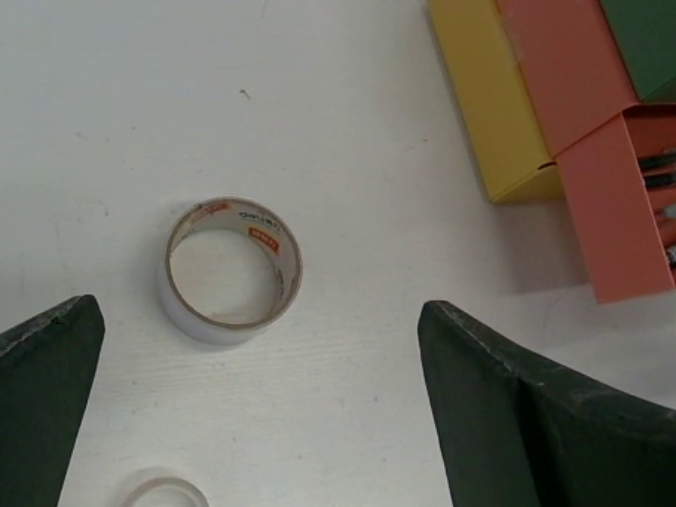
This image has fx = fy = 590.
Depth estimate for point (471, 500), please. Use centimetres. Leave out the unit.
11.5
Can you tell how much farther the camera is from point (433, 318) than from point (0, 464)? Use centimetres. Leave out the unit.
4.8
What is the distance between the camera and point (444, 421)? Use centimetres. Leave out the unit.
13.1
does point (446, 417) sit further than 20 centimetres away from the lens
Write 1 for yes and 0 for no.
0
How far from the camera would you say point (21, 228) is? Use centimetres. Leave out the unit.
34.7
